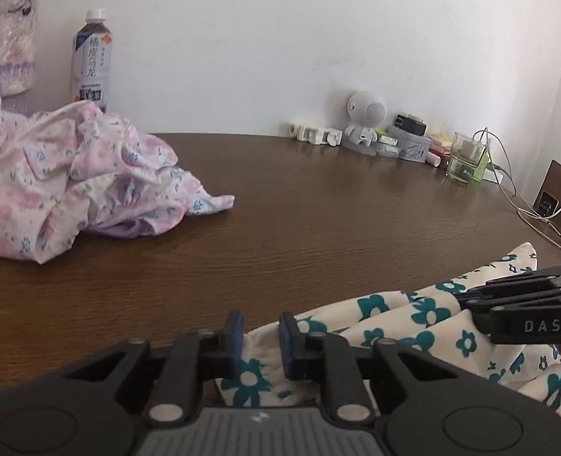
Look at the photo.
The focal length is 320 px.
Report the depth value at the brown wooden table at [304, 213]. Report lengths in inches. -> 13.4 in.
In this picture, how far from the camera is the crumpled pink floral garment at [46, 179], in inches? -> 8.0 in.
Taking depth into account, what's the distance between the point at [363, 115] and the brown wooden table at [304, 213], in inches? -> 15.1 in.
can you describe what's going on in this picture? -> a black gripper is at the bottom of the view, over a brown table with a cream cloth covered in teal flowers in front of it. a crumpled pink floral cloth lies on the left with a bottle behind it. a small white fan, a glass and some other small items sit along the back by a pale wall.
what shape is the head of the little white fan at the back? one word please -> round
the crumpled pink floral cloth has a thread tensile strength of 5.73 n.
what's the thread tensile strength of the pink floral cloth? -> 5.73 n
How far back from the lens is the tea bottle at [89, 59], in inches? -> 13.7 in.
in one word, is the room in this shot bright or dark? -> bright
